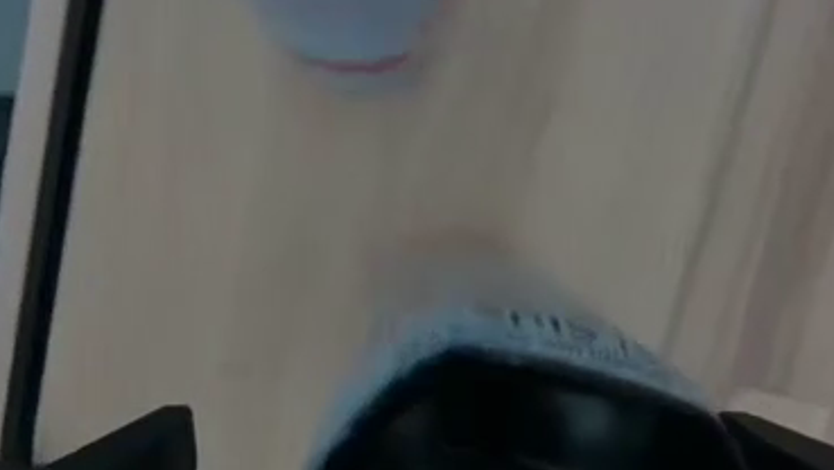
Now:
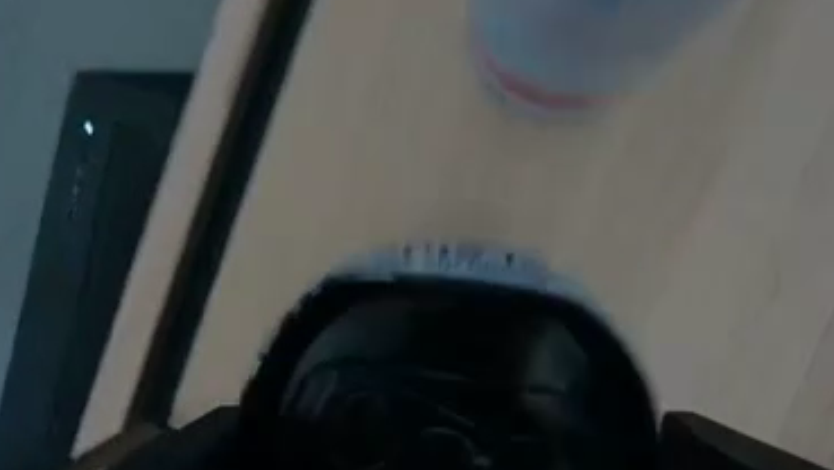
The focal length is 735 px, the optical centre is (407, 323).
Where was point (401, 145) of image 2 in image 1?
[219, 133]
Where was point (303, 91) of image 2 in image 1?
[107, 90]
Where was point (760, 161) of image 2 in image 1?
[592, 97]
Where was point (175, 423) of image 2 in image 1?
[34, 458]
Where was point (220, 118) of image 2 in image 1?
[38, 131]
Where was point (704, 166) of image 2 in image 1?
[535, 109]
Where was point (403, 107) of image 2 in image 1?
[214, 92]
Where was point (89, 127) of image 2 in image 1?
out of view
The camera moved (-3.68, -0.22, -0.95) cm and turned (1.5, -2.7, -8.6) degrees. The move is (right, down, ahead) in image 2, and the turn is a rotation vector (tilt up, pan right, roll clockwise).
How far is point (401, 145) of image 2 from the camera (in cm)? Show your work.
Same point in image 1: (219, 133)
Lens distortion: small
Corrected for the turn = (219, 133) rotated by (-1.5, 2.7, 8.6) degrees = (285, 132)
Disparity in x = 285 - 401 = -116 px
Pixels from centre = 285 - 407 = -122 px
Depth = (focal length * move right - pixels from centre * move ahead) / disparity = (735 * (-3.68) - (-122) * (-0.95)) / (-116) = (-2704.8 - 115.9) / (-116) = -2820.7 / (-116) = 24.3 cm
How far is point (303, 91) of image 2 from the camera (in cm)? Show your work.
Same point in image 1: (107, 90)
Lens distortion: small
Corrected for the turn = (107, 90) rotated by (-1.5, 2.7, 8.6) degrees = (184, 76)
Disparity in x = 184 - 303 = -119 px
Pixels from centre = 184 - 407 = -223 px
Depth = (focal length * move right - pixels from centre * move ahead) / disparity = (735 * (-3.68) - (-223) * (-0.95)) / (-119) = (-2704.8 - 211.85) / (-119) = -2916.65 / (-119) = 24.5 cm
